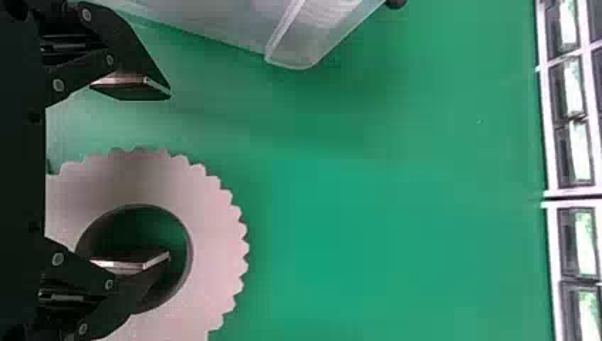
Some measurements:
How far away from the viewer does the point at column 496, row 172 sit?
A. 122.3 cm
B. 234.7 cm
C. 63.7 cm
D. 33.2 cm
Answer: D
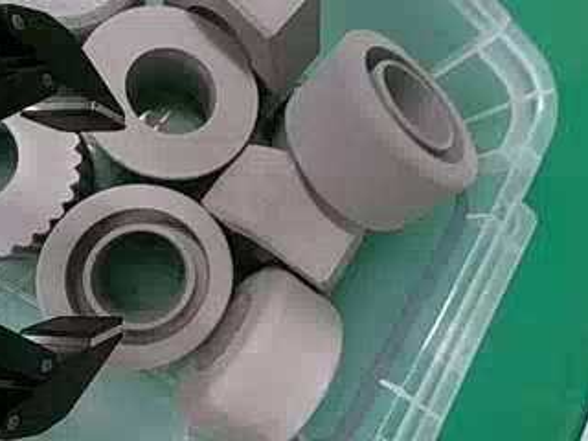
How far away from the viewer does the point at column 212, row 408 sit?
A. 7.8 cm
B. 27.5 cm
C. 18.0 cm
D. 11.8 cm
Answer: C
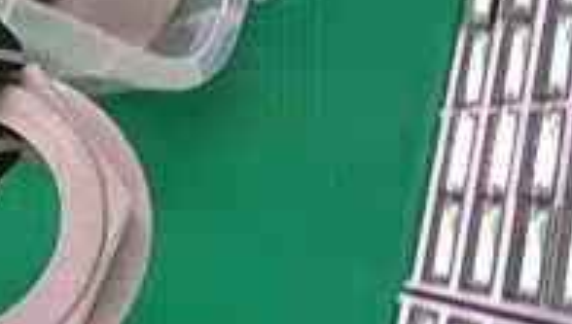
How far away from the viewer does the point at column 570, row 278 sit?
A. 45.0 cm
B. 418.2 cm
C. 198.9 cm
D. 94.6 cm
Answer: A
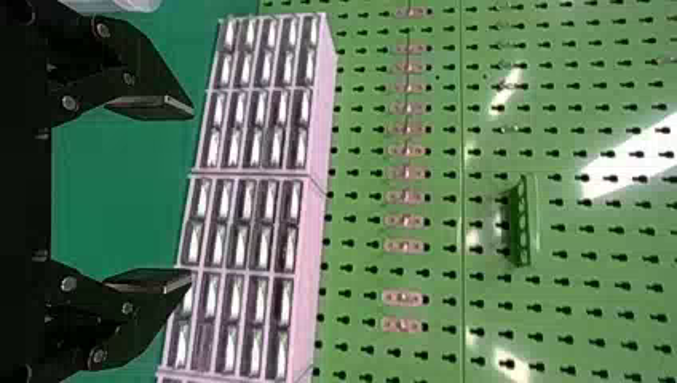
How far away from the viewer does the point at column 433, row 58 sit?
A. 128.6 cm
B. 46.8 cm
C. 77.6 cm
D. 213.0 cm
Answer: C
